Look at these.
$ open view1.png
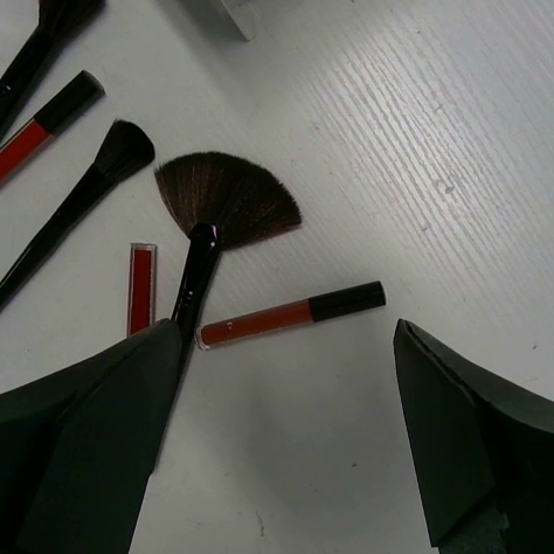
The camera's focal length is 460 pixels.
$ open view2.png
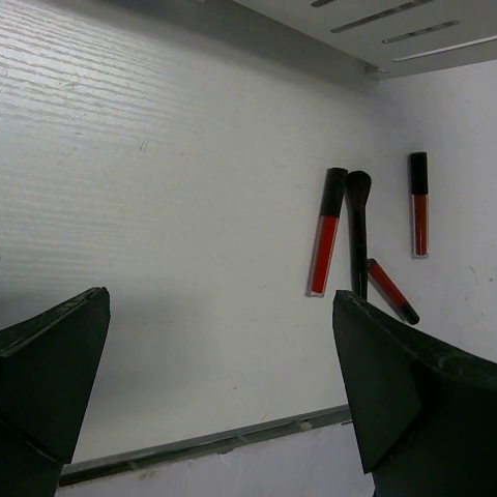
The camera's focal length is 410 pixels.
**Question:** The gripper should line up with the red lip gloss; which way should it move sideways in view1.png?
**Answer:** left

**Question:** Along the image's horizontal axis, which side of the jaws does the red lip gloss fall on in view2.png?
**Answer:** right

